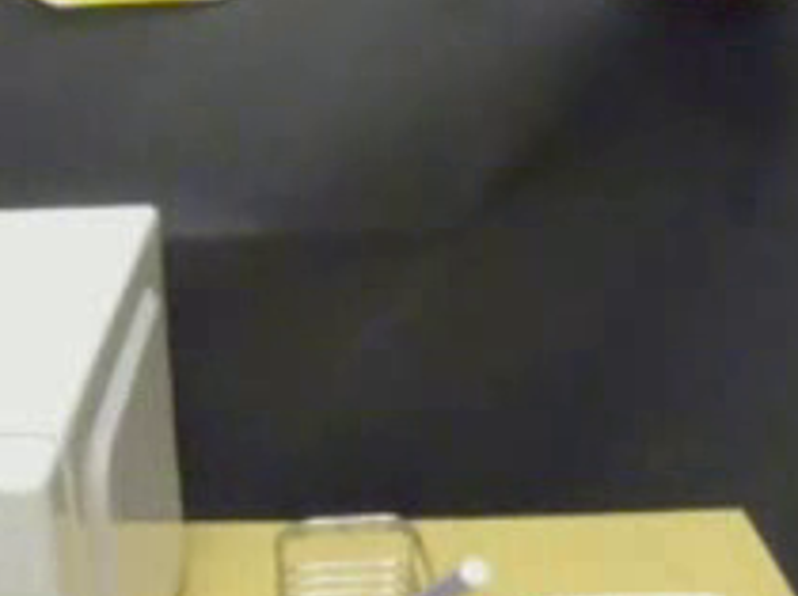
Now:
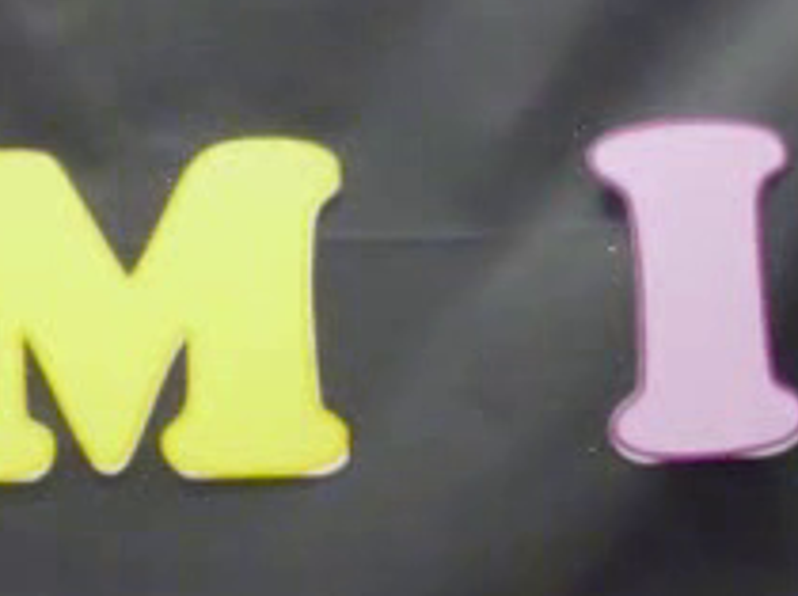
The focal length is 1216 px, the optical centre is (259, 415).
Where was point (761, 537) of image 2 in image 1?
[748, 103]
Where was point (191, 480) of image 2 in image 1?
[58, 9]
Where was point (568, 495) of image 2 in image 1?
[518, 21]
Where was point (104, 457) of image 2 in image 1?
out of view
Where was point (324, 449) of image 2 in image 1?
out of view
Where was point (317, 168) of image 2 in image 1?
out of view
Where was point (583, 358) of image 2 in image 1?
out of view
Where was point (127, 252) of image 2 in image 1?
out of view
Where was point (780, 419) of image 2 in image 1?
out of view
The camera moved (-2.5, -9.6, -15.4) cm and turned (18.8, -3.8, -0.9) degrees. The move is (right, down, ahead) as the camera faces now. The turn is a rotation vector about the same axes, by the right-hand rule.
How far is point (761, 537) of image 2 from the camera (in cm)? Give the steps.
Match in image 1: (748, 103)
Lens distortion: too large to triangulate
Estimated depth ~ 94.7 cm
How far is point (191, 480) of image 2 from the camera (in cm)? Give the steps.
Match in image 1: (58, 9)
Lens distortion: too large to triangulate
Estimated depth ~ 102.1 cm
